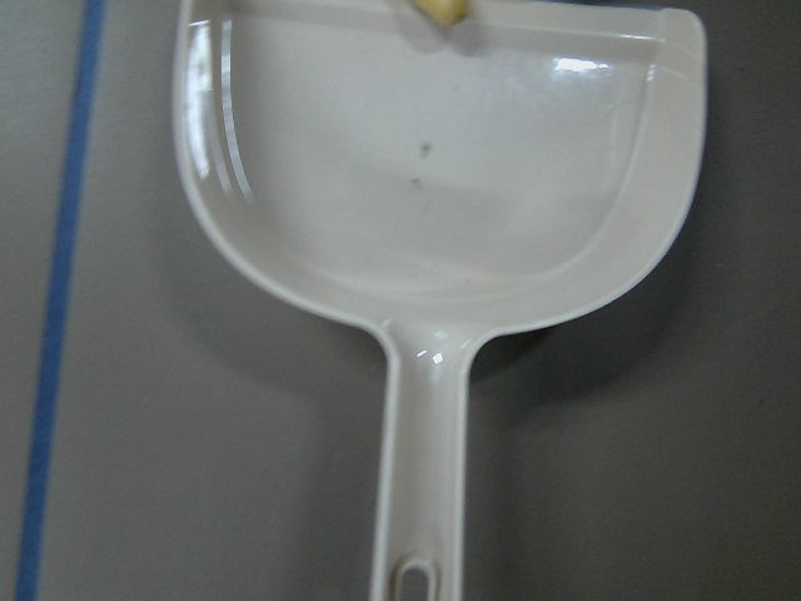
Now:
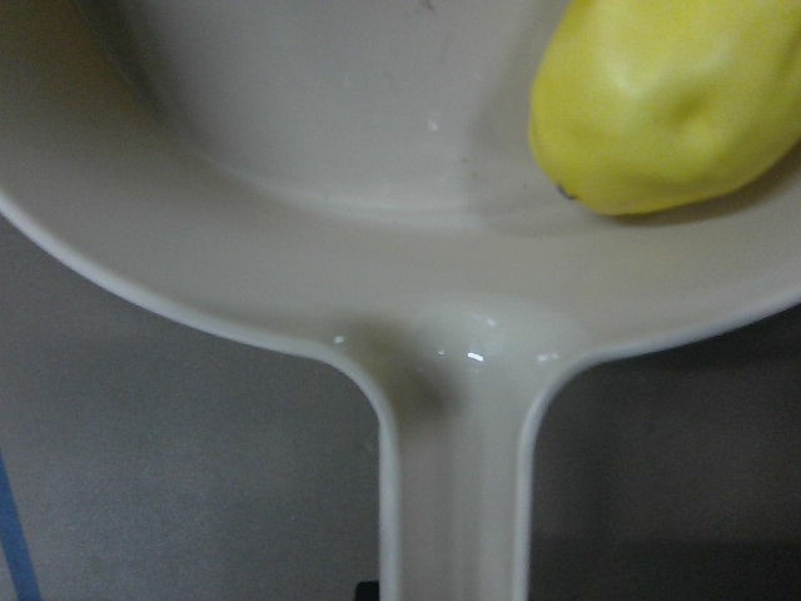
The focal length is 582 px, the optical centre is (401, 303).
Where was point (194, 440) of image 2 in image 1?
[180, 484]
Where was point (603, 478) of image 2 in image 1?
[482, 510]
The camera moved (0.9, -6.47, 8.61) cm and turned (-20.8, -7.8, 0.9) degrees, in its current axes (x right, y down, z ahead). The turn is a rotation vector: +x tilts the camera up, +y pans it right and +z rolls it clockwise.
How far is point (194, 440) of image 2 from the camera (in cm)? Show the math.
Match in image 1: (180, 484)
Lens distortion: small
With the camera's turn undone = (180, 484) rotated by (20.8, 7.8, -0.9) degrees = (276, 267)
Shift in y = 267 - 440 = -173 px
Pixels from centre = 267 - 303 = -36 px
Depth = (focal length · move down - pixels from centre · move ahead) / shift = (582 · (-6.47) - (-36) · 8.61) / (-173) = (-3765.54 - (-309.96)) / (-173) = -3455.58 / (-173) = 20.0 cm
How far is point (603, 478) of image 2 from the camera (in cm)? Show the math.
Match in image 1: (482, 510)
Lens distortion: small
With the camera's turn undone = (482, 510) rotated by (20.8, 7.8, -0.9) degrees = (560, 291)
Shift in y = 291 - 478 = -187 px
Pixels from centre = 291 - 303 = -12 px
Depth = (focal length · move down - pixels from centre · move ahead) / shift = (582 · (-6.47) - (-12) · 8.61) / (-187) = (-3765.54 - (-103.32)) / (-187) = -3662.22 / (-187) = 19.6 cm
